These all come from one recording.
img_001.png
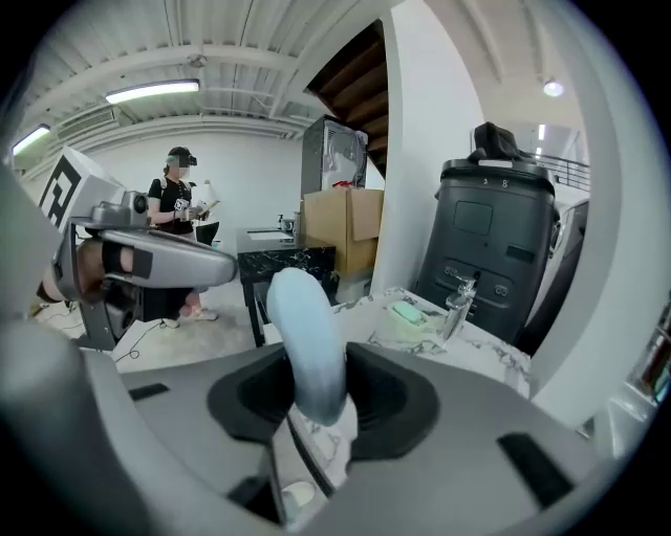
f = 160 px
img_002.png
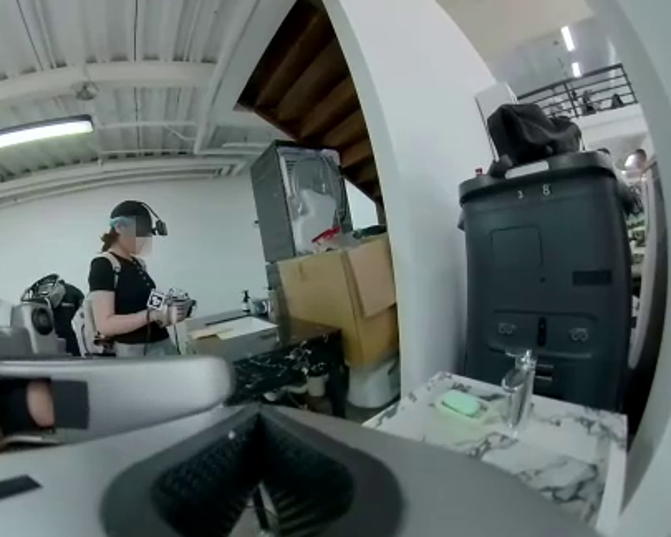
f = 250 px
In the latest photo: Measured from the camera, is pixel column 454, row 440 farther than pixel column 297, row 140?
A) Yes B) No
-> B)
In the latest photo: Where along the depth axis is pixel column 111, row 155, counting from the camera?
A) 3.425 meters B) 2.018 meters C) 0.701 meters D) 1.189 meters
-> B)
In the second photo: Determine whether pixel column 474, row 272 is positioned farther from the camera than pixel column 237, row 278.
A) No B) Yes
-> A)
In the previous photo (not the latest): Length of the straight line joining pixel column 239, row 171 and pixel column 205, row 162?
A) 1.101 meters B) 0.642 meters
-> B)
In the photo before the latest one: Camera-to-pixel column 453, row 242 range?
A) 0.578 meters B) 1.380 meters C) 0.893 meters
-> A)
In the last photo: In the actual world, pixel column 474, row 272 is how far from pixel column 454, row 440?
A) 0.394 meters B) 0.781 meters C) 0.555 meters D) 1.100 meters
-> C)
